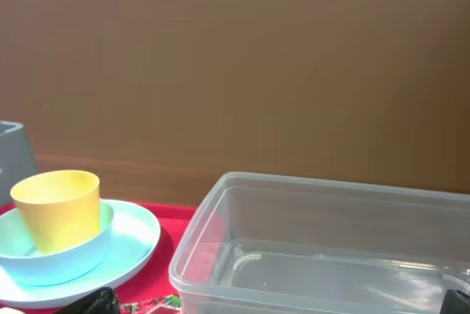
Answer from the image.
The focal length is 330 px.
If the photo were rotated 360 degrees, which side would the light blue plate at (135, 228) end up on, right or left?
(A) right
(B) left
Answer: B
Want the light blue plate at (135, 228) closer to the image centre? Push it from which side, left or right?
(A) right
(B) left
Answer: B
